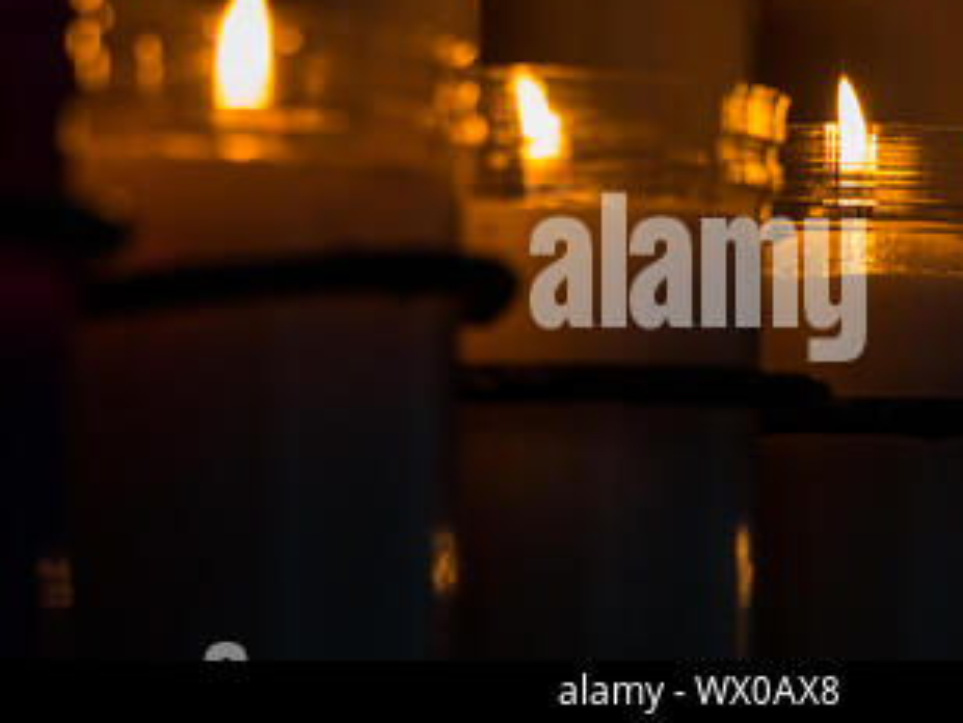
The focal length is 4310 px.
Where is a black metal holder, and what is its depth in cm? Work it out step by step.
Position in the image: (310, 278)
Edges: (82, 291), (509, 275)
Span in pixels = sqrt((509 - 82)^2 + (291 - 275)^2) = 427 px
Physical span: about 7.4 cm
Distance from the camera = focal length * physical span / span in pixels = 4310 * 7.4 / 427 = 74.7 cm
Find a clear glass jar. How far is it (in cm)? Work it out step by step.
Position in the image: (924, 344)
Edges: (892, 655), (948, 132)
Span in pixels = sqrt((948 - 892)^2 + (655 - 132)^2) = 526 px
Physical span: about 11.1 cm
Distance from the camera = focal length * physical span / span in pixels = 4310 * 11.1 / 526 = 91.0 cm
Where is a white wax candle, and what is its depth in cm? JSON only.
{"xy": [939, 328], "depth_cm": 90.7}
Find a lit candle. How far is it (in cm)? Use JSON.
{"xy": [272, 381], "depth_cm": 74.5}
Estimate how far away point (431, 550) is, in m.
0.775
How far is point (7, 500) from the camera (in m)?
0.709
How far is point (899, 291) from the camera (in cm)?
90.5
